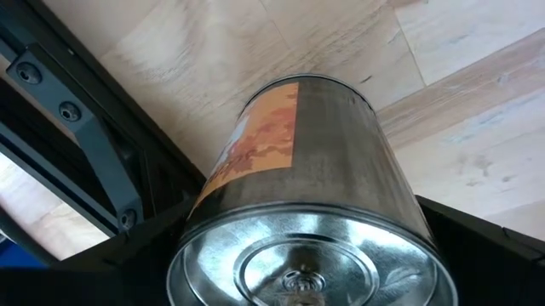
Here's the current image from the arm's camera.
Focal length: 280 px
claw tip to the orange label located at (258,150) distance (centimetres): 3.7
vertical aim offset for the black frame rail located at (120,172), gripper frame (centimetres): up 0.7
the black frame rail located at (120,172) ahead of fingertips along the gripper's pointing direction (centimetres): 1.6
